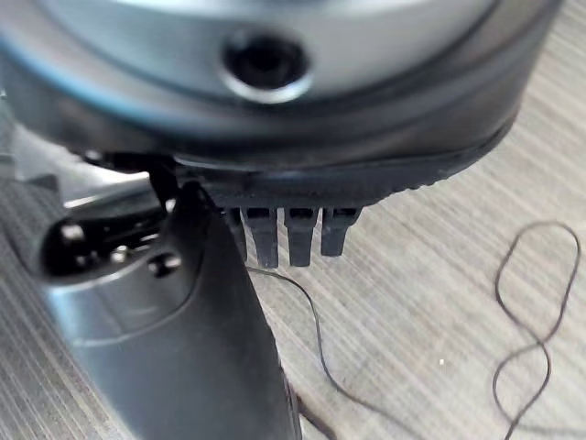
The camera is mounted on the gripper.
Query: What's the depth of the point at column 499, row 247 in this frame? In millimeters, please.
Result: 636
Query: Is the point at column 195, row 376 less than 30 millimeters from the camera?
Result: No
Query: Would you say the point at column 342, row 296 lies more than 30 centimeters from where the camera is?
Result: Yes
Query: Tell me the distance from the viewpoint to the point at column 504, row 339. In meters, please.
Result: 0.580
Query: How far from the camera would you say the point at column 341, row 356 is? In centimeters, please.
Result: 59.4
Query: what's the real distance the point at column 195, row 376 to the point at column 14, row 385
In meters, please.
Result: 0.890
